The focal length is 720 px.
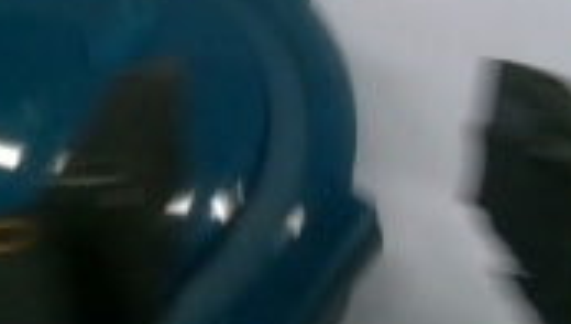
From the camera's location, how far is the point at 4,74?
17.8 centimetres

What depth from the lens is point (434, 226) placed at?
0.741 feet

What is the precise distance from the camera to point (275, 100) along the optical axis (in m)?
0.17

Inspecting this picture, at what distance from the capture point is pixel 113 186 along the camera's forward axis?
2.81 inches

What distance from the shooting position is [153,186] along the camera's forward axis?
76mm

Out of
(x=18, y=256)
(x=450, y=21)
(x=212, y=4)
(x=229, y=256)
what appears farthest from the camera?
(x=450, y=21)

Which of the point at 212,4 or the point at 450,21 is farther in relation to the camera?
the point at 450,21

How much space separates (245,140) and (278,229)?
23 mm

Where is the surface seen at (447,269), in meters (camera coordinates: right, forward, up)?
(0.047, 0.218, -0.031)

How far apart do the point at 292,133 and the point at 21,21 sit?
0.08 meters

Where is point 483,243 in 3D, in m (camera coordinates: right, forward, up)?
(0.059, 0.222, -0.024)

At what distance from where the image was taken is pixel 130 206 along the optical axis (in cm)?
7.2

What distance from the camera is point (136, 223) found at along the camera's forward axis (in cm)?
7.3

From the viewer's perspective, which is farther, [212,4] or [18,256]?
[212,4]

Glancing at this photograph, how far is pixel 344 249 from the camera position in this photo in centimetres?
15.0

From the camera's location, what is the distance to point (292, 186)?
0.16 meters

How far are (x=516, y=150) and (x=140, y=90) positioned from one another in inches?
1.83

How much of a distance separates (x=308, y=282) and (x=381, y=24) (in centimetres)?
15.0

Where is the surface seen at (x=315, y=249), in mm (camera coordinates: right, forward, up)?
(6, 150, -17)

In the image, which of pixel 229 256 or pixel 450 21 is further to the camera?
pixel 450 21

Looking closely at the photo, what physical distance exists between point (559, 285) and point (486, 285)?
13.8 cm

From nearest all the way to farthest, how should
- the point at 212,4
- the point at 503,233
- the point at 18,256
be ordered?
the point at 18,256 → the point at 503,233 → the point at 212,4
